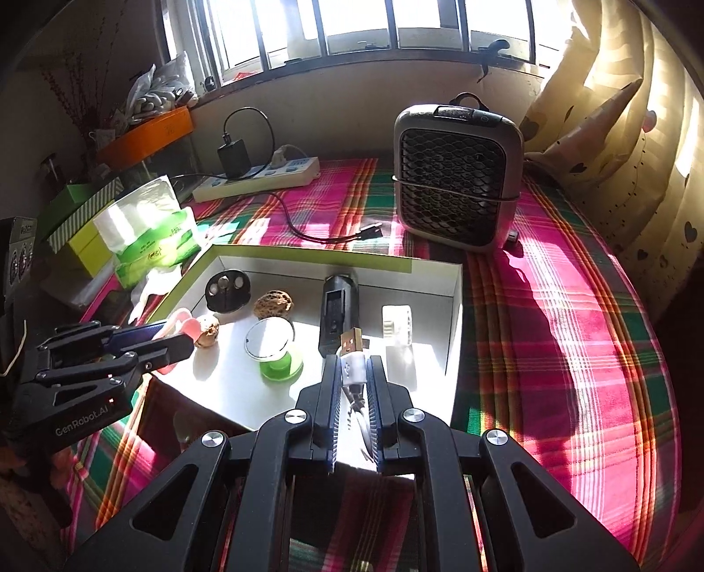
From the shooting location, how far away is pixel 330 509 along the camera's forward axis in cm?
11.8

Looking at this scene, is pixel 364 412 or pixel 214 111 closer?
pixel 364 412

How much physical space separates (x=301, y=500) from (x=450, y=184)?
0.830ft

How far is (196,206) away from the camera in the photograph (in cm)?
44.7

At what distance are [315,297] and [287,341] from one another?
72 mm

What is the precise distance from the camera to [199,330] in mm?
164

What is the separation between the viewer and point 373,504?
0.386ft

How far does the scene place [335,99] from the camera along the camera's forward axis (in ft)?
1.44

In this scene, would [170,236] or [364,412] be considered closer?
[364,412]

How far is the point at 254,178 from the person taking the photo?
0.41 m

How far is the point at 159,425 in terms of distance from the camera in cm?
16.0

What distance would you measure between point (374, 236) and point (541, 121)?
1.255ft

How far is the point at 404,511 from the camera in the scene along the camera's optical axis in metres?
0.11

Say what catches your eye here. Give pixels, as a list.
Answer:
- white USB cable [352, 367]

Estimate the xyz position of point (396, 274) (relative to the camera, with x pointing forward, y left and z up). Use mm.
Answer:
(210, -36, 17)

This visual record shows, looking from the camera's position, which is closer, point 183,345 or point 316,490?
point 316,490

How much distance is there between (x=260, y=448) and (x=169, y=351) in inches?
4.57

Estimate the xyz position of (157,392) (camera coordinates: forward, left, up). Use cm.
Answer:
(18.1, 16.6, -8.3)
